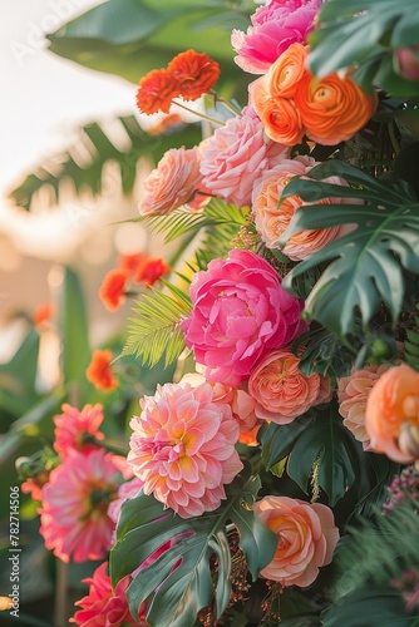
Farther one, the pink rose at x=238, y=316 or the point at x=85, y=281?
The point at x=85, y=281.
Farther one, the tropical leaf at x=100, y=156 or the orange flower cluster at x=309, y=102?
The tropical leaf.
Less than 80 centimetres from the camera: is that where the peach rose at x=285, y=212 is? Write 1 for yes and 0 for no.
0
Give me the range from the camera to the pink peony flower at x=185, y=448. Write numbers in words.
One hundred sixteen centimetres.
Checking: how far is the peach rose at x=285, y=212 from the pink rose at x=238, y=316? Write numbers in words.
Ten centimetres.
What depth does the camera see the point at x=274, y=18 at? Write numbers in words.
One hundred seventeen centimetres.
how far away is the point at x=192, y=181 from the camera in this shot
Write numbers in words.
One hundred twenty-nine centimetres.
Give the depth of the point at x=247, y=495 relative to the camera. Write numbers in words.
One hundred eighteen centimetres.
